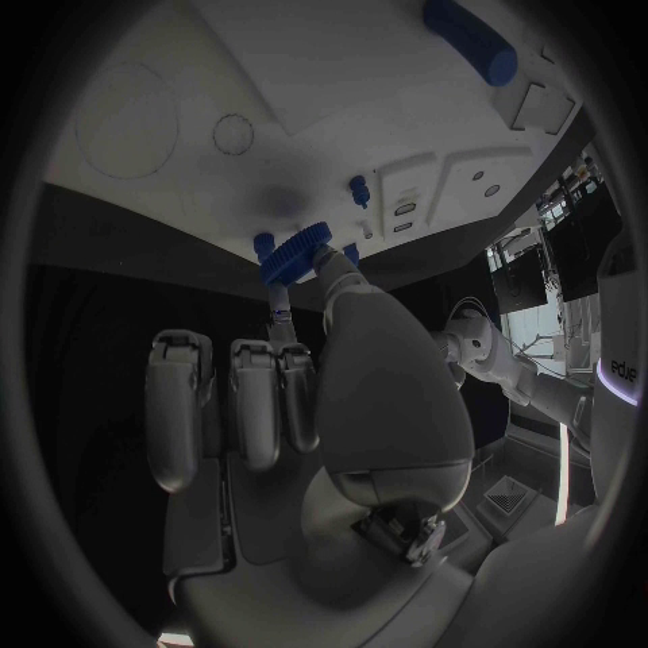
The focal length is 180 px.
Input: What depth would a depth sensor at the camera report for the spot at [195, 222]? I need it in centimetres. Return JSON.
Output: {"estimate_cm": 11.8}
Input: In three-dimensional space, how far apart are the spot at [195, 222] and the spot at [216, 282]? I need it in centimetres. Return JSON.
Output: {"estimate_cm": 13.4}
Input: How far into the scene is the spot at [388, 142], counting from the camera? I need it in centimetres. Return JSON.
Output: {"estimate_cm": 9.8}
